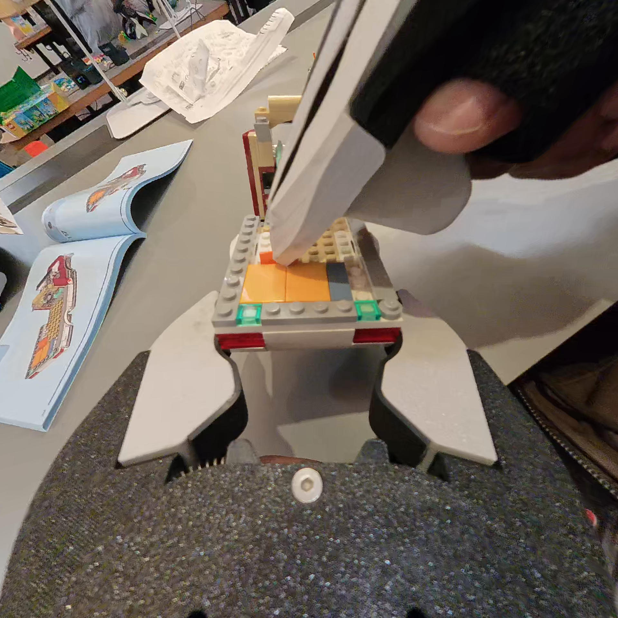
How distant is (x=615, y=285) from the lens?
0.138 metres

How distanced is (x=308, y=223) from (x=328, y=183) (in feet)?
0.046

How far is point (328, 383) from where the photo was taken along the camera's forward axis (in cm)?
15.8

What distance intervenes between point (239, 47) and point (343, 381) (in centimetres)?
55.1

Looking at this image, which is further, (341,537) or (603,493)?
(603,493)

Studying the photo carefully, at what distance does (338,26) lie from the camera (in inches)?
3.33

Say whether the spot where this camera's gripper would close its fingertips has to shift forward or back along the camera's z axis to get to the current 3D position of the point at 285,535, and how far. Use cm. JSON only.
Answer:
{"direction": "back", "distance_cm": 10.1}

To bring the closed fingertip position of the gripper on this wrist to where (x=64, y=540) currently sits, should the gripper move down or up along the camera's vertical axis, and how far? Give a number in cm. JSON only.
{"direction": "down", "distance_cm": 5.1}

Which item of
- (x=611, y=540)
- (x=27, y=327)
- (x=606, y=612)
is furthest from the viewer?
(x=27, y=327)

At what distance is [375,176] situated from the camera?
0.258 feet

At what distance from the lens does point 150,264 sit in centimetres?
25.8

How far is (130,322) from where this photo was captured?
22.8 centimetres

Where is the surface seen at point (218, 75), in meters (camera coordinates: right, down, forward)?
(-0.139, -0.357, 0.396)

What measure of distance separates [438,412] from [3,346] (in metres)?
0.386

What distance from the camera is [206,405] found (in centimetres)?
6.9

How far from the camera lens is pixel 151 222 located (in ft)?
0.956

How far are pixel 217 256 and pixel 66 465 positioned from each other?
0.657 feet

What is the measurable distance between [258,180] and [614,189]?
8.70 inches

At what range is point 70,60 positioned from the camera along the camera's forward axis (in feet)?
3.853

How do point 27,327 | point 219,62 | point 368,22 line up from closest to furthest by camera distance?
point 368,22
point 27,327
point 219,62

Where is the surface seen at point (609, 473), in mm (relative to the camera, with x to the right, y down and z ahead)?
(137, 75, 118)

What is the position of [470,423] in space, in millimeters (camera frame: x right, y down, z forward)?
(40, 29, 65)

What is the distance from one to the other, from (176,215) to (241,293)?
9.61 inches

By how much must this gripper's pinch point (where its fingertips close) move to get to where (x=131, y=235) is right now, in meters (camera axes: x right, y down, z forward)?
(-0.181, -0.065, 0.122)

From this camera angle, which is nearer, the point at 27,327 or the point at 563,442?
the point at 563,442

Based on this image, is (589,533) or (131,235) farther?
(131,235)

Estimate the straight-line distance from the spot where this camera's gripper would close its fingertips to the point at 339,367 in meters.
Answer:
0.052
